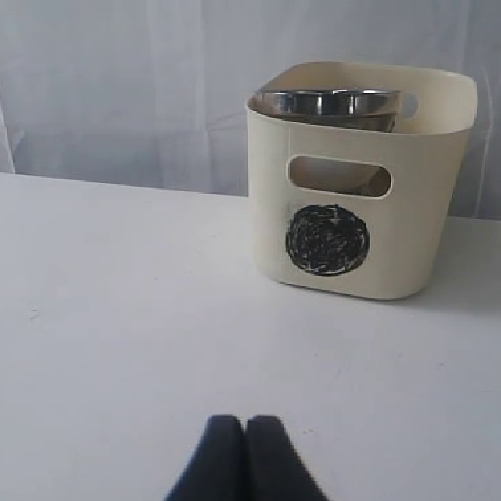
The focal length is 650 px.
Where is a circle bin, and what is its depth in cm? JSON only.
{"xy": [357, 200], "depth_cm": 55.0}
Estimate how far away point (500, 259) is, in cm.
67.7
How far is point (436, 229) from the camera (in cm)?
58.1
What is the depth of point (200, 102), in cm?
83.3
